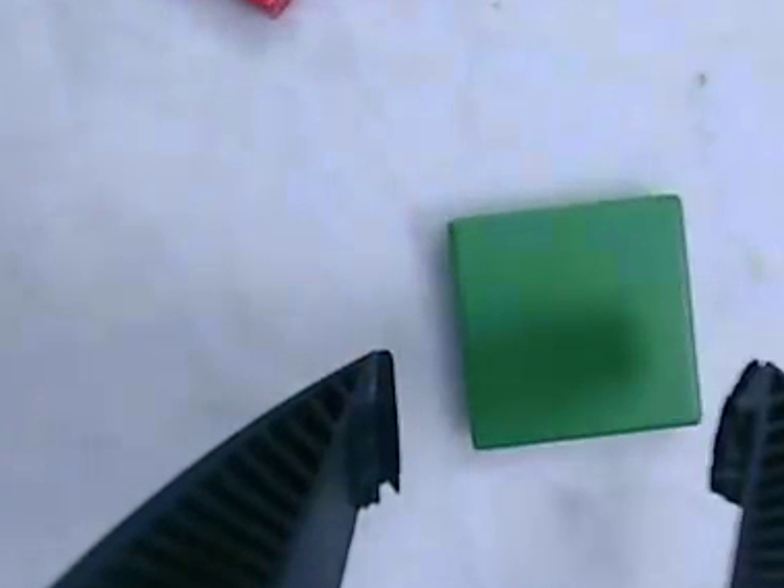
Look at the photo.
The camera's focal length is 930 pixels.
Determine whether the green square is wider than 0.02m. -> Yes.
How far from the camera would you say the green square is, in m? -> 0.139m.
